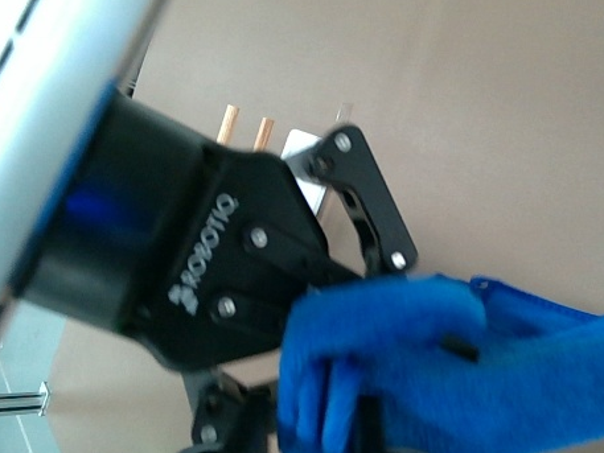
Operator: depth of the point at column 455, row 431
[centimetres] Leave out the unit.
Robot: 14.2
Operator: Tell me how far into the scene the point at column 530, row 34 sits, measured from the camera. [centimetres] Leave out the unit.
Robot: 50.9
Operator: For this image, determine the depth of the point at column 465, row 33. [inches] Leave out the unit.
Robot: 22.4
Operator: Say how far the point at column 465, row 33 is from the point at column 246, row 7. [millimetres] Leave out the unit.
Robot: 479
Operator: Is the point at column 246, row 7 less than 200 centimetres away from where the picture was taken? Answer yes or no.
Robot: yes
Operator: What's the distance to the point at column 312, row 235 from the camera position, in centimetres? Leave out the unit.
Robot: 15.9
